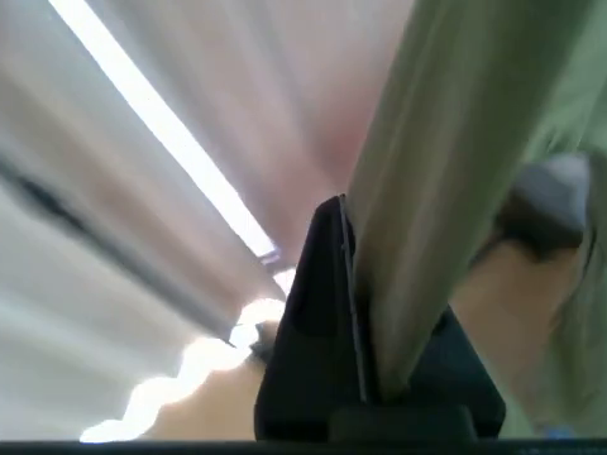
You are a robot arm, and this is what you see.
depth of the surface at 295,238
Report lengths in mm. About 1036 millimeters.
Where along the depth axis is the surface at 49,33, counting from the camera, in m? About 0.534 meters.
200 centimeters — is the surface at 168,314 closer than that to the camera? Yep.
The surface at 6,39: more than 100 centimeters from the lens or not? Nope.
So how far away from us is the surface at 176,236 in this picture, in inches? About 34.5 inches.
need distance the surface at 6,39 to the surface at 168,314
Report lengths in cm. About 64.2 centimeters.
